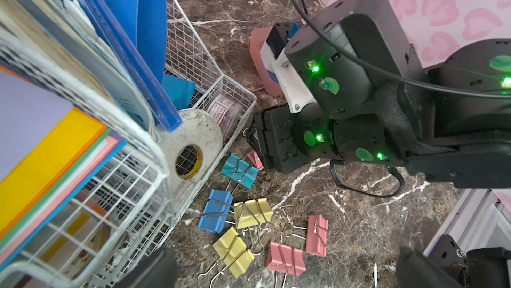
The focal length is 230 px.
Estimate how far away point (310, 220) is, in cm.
37.0
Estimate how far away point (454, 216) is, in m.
0.493
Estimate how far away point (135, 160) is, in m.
0.141
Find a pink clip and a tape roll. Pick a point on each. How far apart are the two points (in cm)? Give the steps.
Pink clip: at (285, 257), depth ≈ 32.7 cm
Tape roll: at (204, 146), depth ≈ 30.3 cm
Offset in the image plane ≈ 18.0 cm
Depth offset = 32.7 - 30.3 = 2.4 cm
Straight-line distance = √(offset in the image plane² + depth offset²) = √(18.0² + 2.4²) = 18.2 cm
